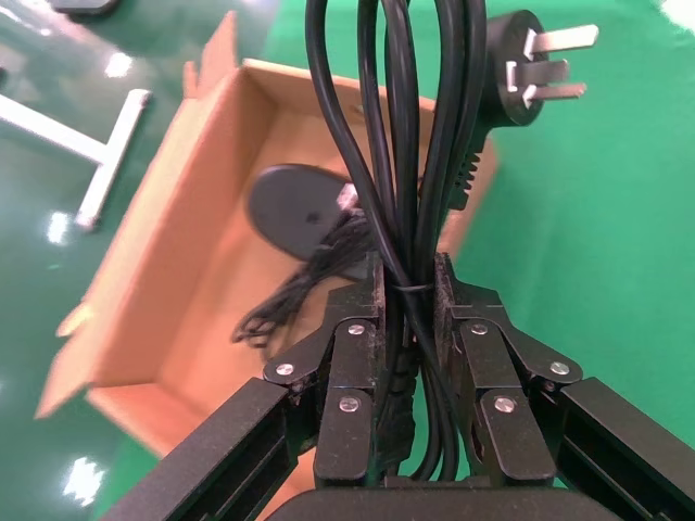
camera range to point 514,426:
3.4 in.
camera depth of point 689,360:
9.0 in.
straight-line distance point 689,360 to point 514,426:
8.0 in.
point 651,257 distance from lens:
9.7 in.
point 541,233 depth estimate:
10.8 in.
point 569,164 depth:
10.9 in.
relative depth point 598,163 wrt point 542,478:
7.6 in.
